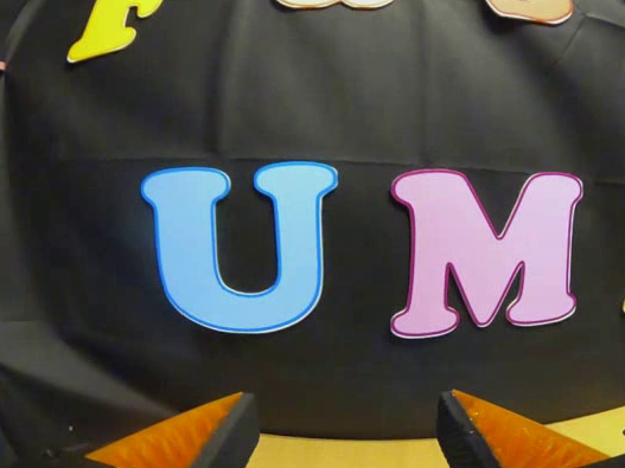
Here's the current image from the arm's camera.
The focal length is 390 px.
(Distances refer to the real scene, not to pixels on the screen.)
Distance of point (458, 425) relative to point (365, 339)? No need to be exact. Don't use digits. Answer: fifty-three centimetres
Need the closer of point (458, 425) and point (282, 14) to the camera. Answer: point (458, 425)
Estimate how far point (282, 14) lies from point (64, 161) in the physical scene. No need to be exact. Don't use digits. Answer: fifty-four centimetres
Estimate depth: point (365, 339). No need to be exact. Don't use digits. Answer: sixty-two centimetres
